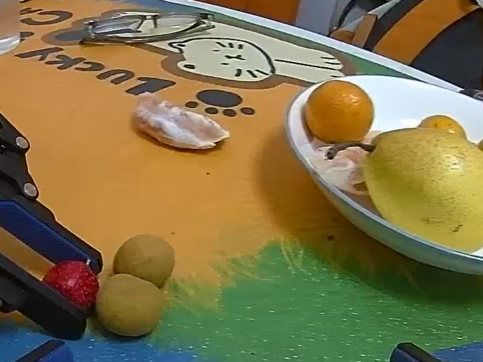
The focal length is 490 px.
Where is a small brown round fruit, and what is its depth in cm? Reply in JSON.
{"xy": [128, 308], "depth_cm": 18.8}
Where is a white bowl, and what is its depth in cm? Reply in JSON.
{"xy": [404, 102], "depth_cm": 34.4}
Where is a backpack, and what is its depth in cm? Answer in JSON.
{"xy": [444, 33], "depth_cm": 67.1}
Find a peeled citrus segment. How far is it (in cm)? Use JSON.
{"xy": [183, 129], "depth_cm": 30.8}
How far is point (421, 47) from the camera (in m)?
0.672
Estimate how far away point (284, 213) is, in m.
0.275
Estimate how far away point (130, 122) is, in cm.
34.1
